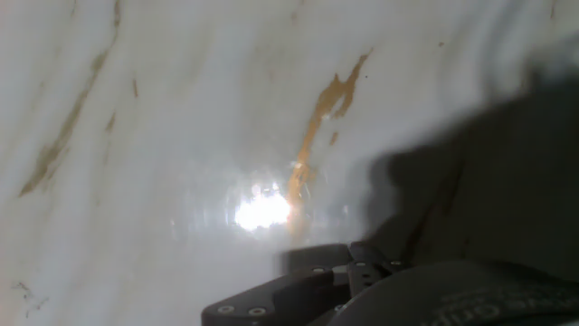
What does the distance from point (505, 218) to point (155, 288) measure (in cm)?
19.7

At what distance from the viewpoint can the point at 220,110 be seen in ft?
0.78

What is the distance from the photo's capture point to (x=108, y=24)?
244mm

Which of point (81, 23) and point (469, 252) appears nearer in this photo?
point (469, 252)

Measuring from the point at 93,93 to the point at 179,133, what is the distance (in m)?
0.06

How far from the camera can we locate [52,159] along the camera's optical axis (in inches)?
9.41

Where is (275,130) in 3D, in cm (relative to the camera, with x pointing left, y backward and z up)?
(1.1, -23.4, 1.9)

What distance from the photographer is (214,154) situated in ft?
0.77

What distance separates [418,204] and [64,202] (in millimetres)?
201

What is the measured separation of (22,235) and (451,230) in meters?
0.24

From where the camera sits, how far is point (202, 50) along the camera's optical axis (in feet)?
0.79

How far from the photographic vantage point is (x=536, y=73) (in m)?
0.23

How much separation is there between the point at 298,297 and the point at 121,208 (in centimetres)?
14.9

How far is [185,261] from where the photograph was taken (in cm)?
23.0

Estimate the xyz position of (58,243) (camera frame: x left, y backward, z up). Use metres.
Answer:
(0.135, -0.235, -0.045)

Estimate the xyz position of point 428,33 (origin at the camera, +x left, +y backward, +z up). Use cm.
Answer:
(-7.6, -23.4, 7.4)

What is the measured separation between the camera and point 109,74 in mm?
241

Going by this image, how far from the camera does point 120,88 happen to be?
240mm
